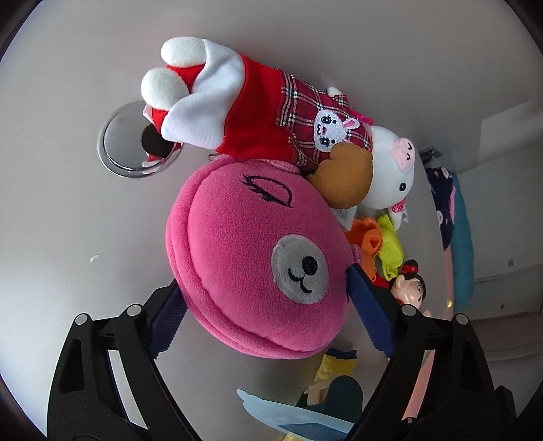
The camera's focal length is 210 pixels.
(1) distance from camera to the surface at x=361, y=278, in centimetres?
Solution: 9.0 centimetres
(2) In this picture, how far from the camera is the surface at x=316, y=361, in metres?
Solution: 0.157 metres
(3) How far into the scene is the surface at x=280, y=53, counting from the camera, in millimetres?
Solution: 121 millimetres
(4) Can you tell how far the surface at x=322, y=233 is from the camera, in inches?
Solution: 4.0 inches
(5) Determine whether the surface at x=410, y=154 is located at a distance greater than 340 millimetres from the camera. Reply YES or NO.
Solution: NO
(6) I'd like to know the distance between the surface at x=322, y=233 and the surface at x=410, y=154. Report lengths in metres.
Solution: 0.142 metres
